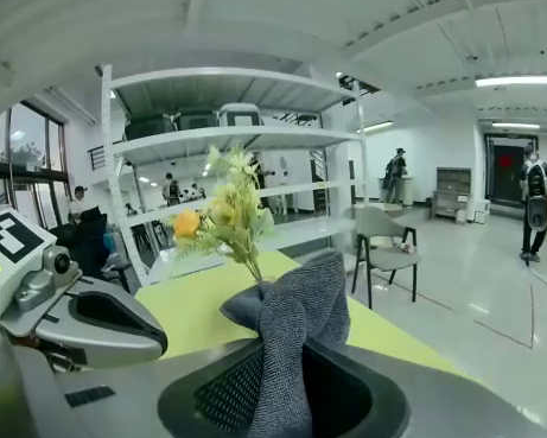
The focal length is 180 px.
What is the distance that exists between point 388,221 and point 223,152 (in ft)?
5.269

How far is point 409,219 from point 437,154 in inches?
79.99

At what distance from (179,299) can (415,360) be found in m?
0.600

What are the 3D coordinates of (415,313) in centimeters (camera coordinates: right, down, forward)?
(116.5, 73.2, 107.2)

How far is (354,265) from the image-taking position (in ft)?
5.889

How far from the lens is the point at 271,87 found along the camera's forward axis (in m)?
1.329

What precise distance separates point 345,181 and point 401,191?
3760 mm

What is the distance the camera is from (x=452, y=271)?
147.0 centimetres

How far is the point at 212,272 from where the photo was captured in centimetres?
65.0

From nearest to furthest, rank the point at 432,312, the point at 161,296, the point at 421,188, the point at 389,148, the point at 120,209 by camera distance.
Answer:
the point at 161,296 → the point at 120,209 → the point at 432,312 → the point at 421,188 → the point at 389,148

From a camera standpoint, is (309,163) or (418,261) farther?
(309,163)

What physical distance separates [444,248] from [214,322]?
3.197 meters

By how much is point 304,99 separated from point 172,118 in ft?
3.850

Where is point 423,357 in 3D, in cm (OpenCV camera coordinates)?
(24.3, 21.4, 17.8)

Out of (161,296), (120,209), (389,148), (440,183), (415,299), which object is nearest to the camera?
(161,296)

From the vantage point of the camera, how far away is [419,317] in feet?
3.362

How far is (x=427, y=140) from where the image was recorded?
3.597m

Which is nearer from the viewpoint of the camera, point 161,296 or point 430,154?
point 161,296

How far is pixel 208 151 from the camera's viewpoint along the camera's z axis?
150.2cm

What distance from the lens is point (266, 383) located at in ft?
0.220

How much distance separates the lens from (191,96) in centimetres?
125.4

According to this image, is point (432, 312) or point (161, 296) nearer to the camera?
point (161, 296)

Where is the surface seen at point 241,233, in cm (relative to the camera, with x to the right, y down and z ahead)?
(-4.6, 2.0, 25.3)
